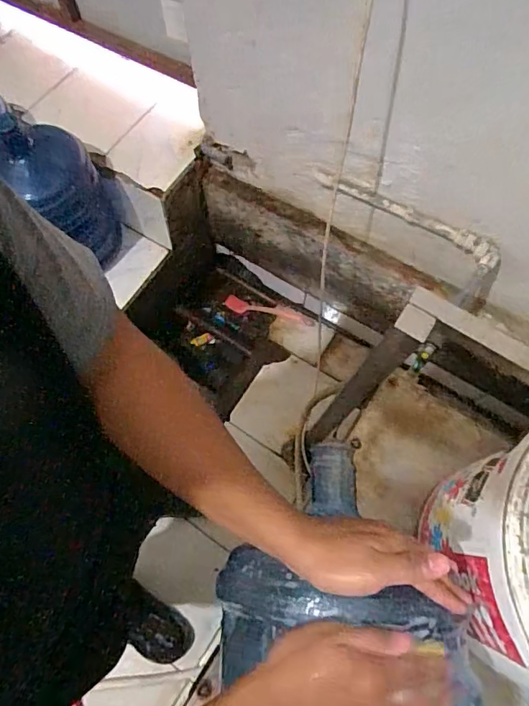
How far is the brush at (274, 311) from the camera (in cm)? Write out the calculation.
Edges: (223, 302), (312, 322)
Actual size across the line of sight ≈ 32.0 cm
Apparent size = √((312 - 223)² + (322 - 302)²) = 91 px
Focal length ≈ 480 px
Distance = focal length · actual size / apparent size = 480 · 32.0 / 91 = 168.8 cm
